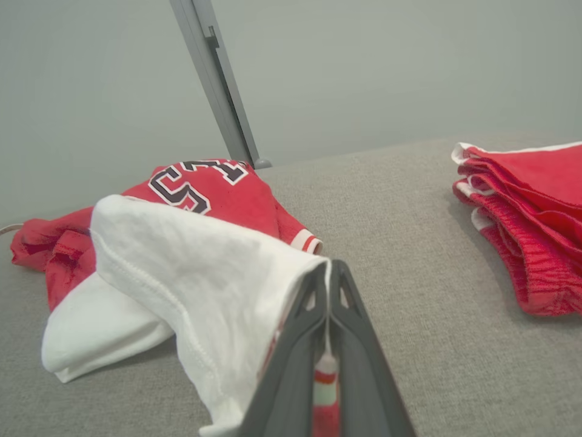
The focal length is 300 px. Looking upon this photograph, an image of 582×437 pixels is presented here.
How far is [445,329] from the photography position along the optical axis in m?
0.160

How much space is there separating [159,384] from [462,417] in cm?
16.4

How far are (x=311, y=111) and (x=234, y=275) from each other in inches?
23.50

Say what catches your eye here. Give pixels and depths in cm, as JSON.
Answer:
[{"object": "sleeve", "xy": [188, 261], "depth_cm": 13.7}]

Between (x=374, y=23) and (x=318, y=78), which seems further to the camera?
(x=318, y=78)

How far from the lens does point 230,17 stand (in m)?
0.573

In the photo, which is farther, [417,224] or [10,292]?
[10,292]

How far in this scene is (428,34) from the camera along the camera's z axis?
562mm

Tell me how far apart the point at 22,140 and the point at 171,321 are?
83.0 centimetres

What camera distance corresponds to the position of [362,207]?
0.270 meters

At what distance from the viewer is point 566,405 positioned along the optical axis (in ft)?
0.390

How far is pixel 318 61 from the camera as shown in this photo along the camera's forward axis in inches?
23.76

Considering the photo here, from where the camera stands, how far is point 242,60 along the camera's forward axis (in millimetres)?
611

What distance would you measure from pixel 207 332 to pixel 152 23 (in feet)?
2.116

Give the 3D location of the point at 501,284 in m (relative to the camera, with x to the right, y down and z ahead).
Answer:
(0.134, 0.042, 0.175)

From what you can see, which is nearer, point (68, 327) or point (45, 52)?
point (68, 327)

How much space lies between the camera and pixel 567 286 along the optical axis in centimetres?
13.2

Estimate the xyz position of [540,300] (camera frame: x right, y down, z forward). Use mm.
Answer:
(128, 42, 138)
